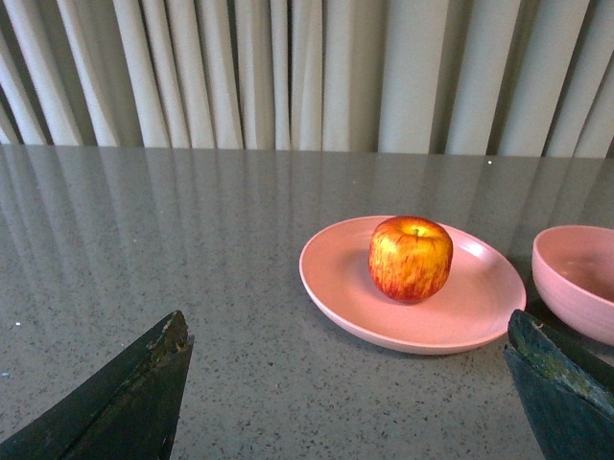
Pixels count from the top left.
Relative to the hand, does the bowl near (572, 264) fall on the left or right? Right
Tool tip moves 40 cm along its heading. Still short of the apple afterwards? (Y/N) N
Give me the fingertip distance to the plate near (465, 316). 25.5 cm
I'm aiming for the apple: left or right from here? Right
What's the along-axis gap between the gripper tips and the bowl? 22.0 cm
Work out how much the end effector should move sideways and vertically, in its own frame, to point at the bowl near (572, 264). Right 24.3 cm, then down 13.4 cm
